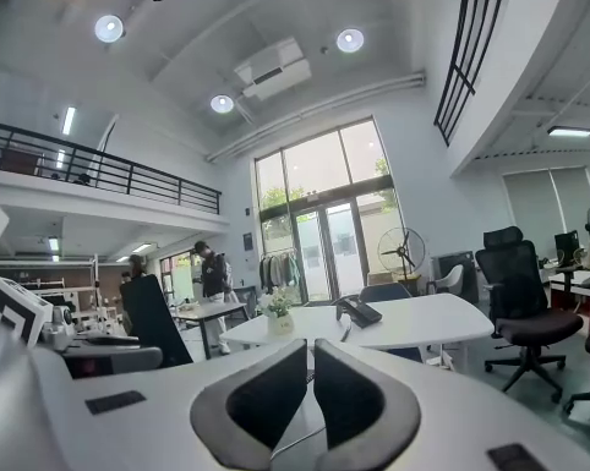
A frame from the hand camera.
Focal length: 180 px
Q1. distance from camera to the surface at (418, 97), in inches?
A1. Maybe 130.8 inches.

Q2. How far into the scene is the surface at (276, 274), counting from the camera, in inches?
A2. Roughly 165.2 inches.

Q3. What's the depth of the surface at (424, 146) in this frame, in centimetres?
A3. 324.5 centimetres.

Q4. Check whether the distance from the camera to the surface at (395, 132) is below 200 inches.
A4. Yes

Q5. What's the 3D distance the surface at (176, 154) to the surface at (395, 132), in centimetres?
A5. 555.1 centimetres or so.

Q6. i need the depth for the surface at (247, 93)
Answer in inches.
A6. The surface at (247, 93) sits about 152.0 inches away.

